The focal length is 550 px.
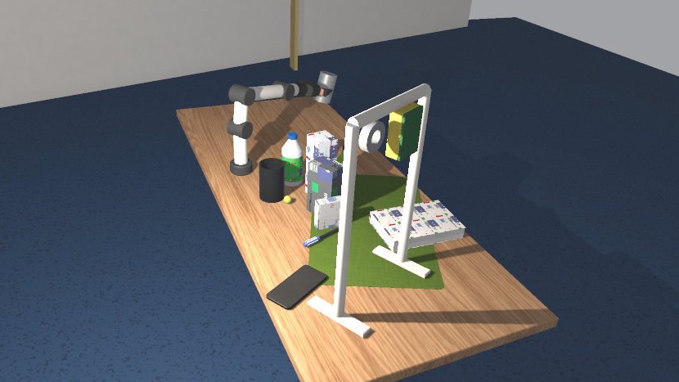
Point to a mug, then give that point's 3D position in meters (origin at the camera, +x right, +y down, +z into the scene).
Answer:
(326, 83), at (-0.051, -0.410, 2.085)

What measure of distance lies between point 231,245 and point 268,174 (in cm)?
101.0

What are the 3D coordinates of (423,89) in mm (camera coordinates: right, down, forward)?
(179, -216, 1160)

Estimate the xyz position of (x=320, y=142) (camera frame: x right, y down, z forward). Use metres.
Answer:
(-0.055, -0.139, 1.571)

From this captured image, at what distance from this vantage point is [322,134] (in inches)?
63.74

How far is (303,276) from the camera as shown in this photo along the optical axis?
1.35 metres

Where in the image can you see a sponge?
(404,132)

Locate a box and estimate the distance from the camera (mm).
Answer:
(323,180), 1534 mm

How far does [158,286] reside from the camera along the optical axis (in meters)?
2.25

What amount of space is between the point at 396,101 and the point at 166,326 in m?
1.42

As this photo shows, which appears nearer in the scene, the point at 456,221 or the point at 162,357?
the point at 456,221

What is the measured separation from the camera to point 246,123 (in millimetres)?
1701

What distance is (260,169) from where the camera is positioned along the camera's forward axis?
1608 millimetres

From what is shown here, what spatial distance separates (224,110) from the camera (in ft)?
7.33

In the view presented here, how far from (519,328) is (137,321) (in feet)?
4.76

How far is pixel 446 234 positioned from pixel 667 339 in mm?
1276

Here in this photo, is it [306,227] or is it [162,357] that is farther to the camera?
[162,357]

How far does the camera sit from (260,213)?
1.59m

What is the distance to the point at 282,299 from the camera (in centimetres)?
127.4
